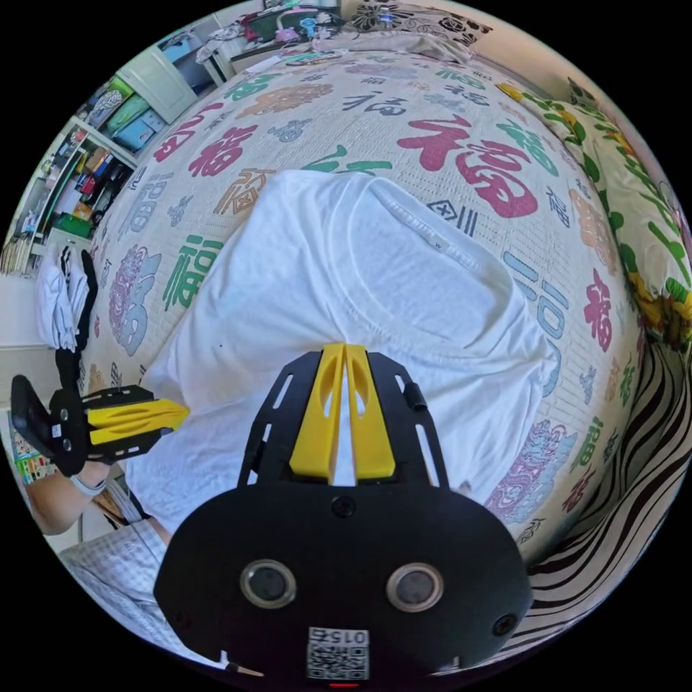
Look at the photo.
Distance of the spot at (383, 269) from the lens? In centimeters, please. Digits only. 17.5
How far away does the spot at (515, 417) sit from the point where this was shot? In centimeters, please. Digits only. 17.0
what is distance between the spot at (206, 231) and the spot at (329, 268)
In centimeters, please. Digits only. 17.6
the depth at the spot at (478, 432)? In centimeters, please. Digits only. 17.3
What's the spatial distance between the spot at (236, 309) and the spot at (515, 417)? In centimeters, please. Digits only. 32.1
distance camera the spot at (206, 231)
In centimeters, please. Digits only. 19.1
